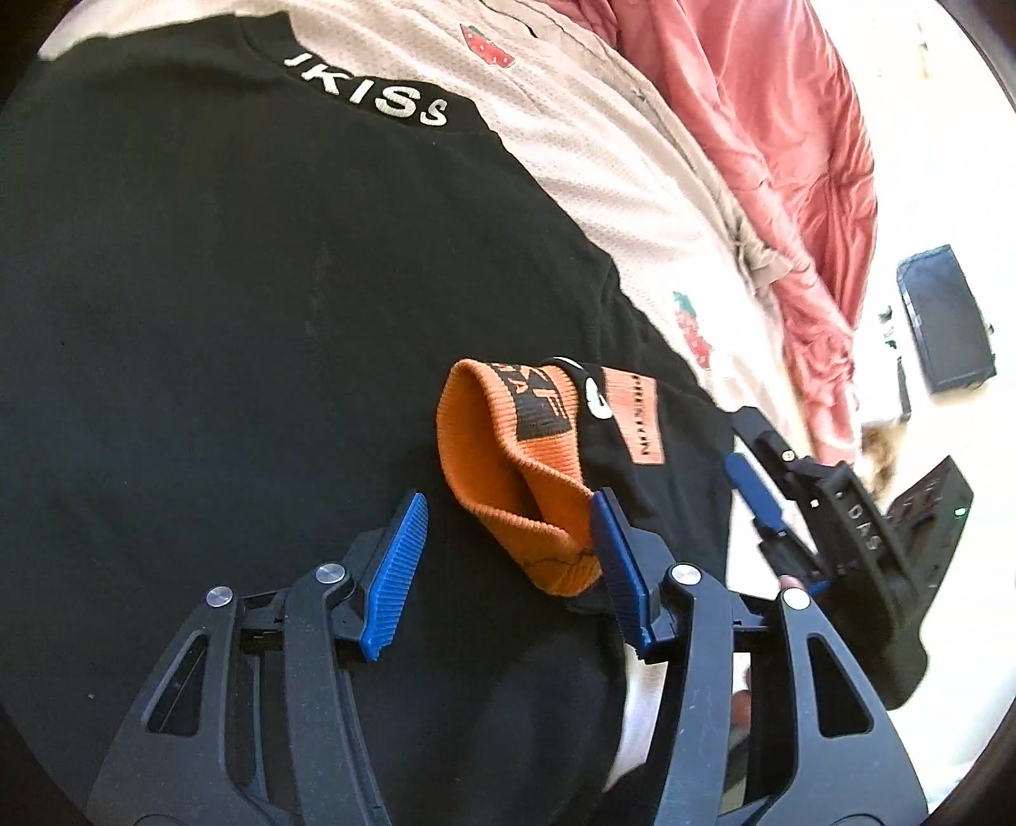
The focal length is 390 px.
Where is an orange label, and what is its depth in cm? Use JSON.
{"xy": [629, 391], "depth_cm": 18.9}
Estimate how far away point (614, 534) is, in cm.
9.0
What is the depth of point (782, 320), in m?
0.562
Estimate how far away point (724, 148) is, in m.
0.389
